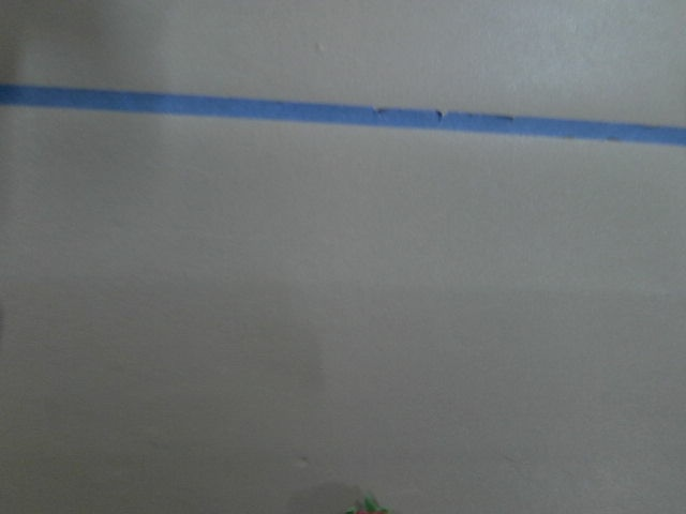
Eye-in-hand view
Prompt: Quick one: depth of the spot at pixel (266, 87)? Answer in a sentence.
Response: It's 23.4cm away.

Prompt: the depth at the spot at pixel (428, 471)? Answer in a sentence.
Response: The depth is 22.2cm.

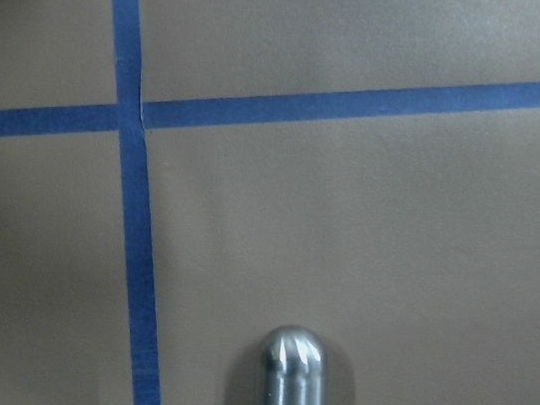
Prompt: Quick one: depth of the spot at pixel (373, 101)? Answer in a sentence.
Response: It's 16.8cm away.

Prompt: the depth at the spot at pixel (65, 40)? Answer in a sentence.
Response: The depth is 16.3cm.

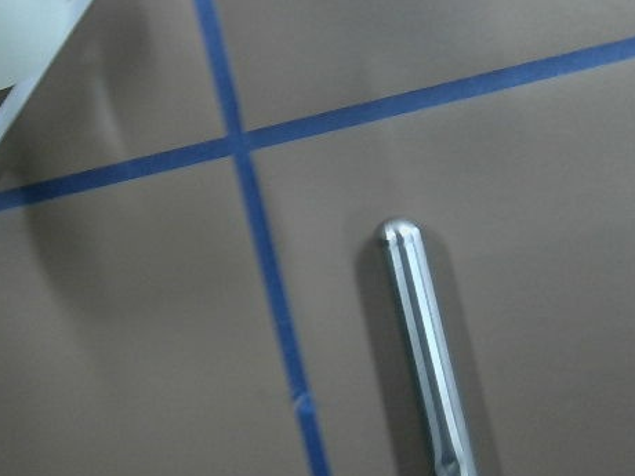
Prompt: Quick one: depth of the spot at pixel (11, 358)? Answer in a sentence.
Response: It's 33.0cm away.

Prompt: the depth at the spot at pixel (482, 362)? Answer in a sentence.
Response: The depth is 32.3cm.

